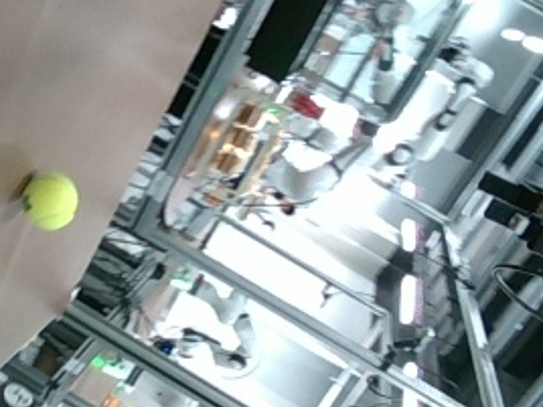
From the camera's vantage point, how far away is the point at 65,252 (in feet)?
4.330

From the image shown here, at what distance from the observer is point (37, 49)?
732 millimetres

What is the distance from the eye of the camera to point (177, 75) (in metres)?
1.412

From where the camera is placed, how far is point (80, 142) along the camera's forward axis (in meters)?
1.040

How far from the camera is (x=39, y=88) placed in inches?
31.18

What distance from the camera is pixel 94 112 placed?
3.370 feet

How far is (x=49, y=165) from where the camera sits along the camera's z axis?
3.161ft

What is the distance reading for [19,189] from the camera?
0.898 m
